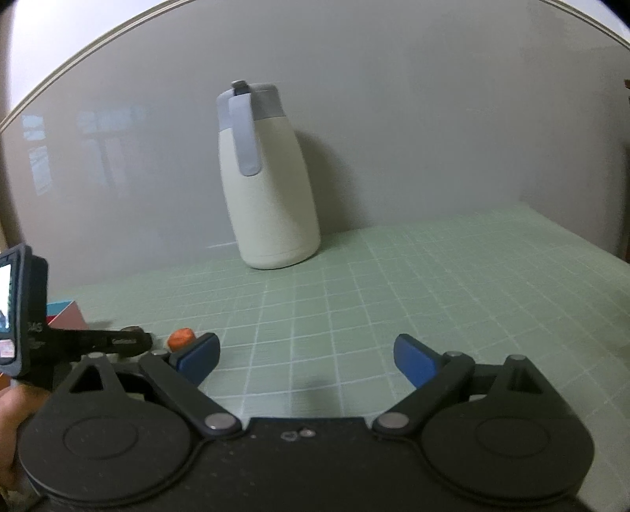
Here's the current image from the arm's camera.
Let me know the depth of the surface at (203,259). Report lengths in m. 0.534
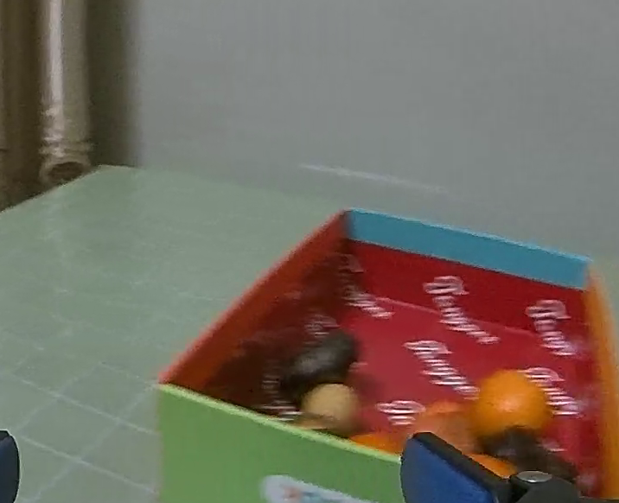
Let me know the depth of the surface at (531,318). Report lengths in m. 0.401
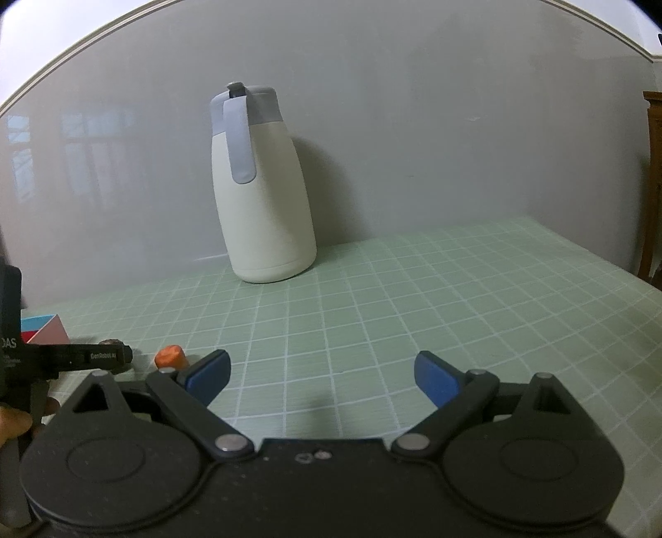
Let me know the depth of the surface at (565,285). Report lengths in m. 0.281
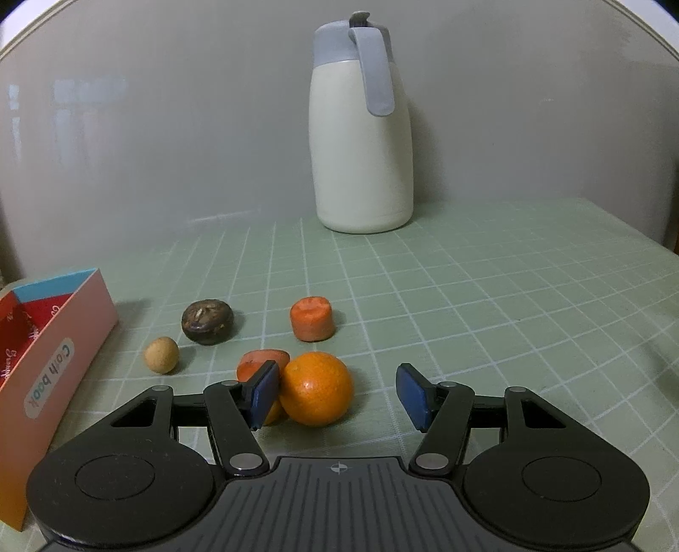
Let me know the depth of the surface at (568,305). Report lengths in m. 0.223
